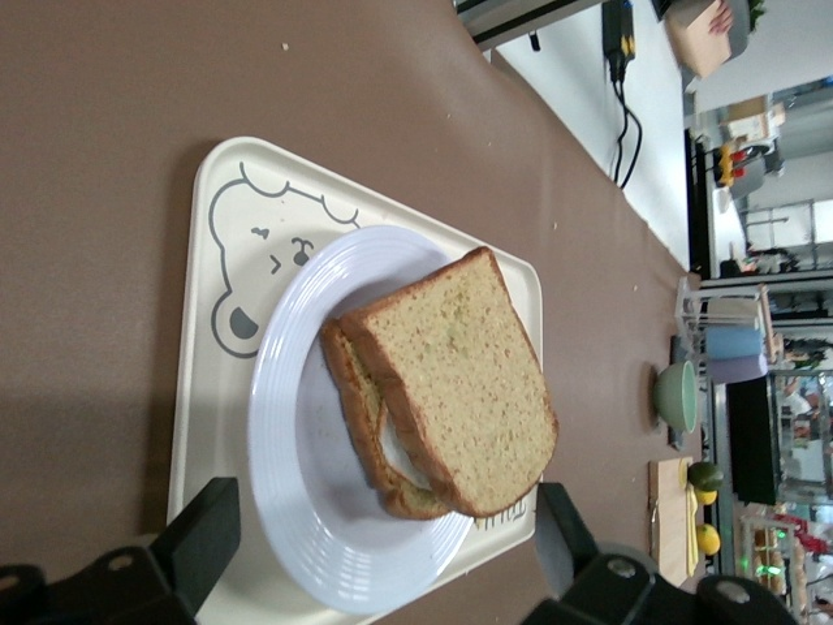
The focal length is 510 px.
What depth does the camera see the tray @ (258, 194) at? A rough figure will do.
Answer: It's about 27 centimeters away.
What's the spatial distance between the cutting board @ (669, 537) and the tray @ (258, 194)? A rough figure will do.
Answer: Around 97 centimeters, point to point.
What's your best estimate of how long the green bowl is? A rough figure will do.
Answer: 12 centimeters, roughly.
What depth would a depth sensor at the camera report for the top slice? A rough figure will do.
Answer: The top slice sits about 29 centimeters away.
